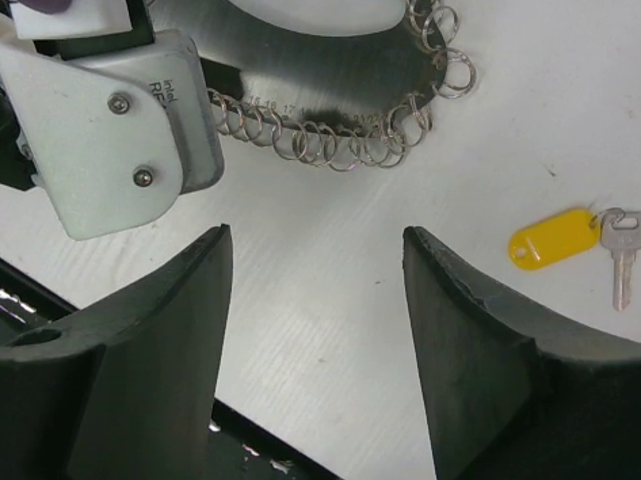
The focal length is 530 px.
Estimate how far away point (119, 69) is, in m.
0.122
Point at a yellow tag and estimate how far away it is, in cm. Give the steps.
Pixel: (565, 235)
Endpoints: (510, 256), (598, 222)
Span in the image = sqrt((598 - 510)^2 + (256 - 222)^2) = 94 px
Actual span ≈ 4.9 cm
Distance = focal length * actual span / span in the image = 530 * 4.9 / 94 = 27.6 cm
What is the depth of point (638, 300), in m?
0.279
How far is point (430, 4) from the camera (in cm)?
27.3
